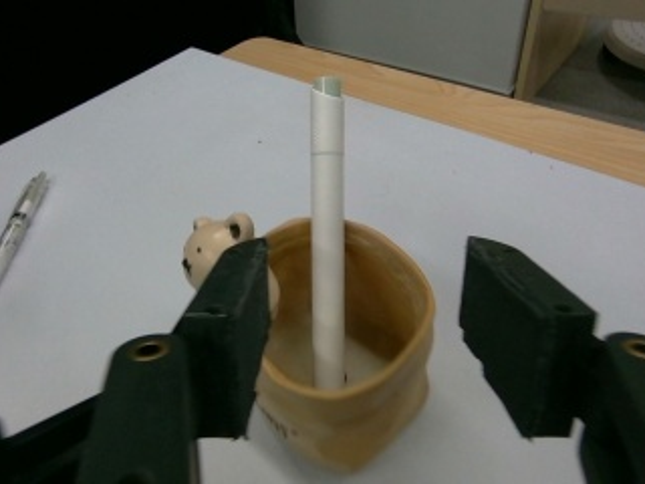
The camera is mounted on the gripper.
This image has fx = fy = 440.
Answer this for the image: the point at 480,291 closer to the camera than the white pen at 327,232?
Yes.

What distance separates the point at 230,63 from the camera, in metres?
Roughly 0.475 metres from the viewpoint.

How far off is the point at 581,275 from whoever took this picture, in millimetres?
It's about 234 millimetres away.

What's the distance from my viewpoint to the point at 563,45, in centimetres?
Approximately 152.1 centimetres.

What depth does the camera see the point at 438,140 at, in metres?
The depth is 0.333 metres.

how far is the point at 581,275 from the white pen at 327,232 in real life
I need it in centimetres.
About 15.7 centimetres apart.

